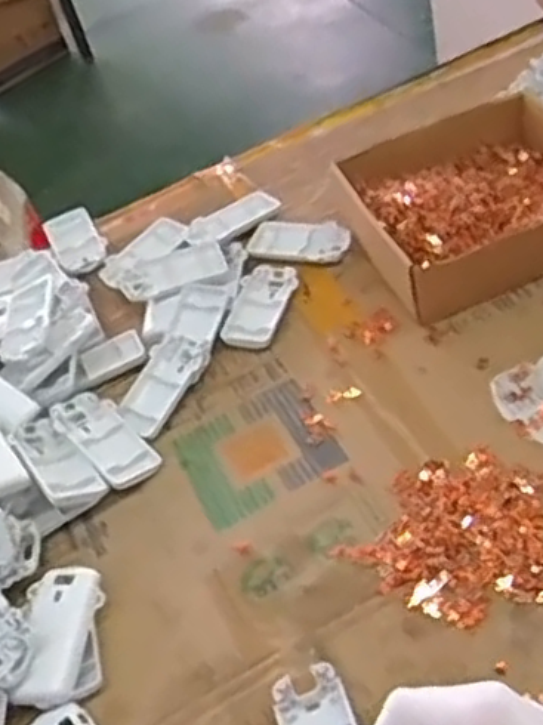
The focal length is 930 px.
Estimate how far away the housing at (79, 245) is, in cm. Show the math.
Edge pixels: (63, 213), (92, 271)
Physical size ≈ 6.5 cm
Size in pixels = √((92 − 63)² + (271 − 213)²) = 65 px
Distance from the camera = focal length × physical size / size in pixels = 930 × 6.5 / 65 = 93.0 cm
